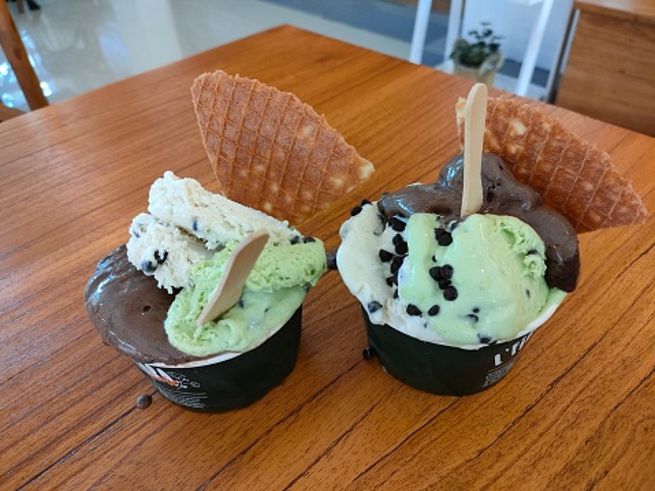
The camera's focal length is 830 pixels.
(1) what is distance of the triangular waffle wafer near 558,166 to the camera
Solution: 38.0 centimeters
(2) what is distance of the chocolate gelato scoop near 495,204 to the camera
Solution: 36.0 centimeters
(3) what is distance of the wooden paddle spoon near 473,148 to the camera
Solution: 33.5 centimeters
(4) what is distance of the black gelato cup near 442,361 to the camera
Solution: 35.7 centimeters
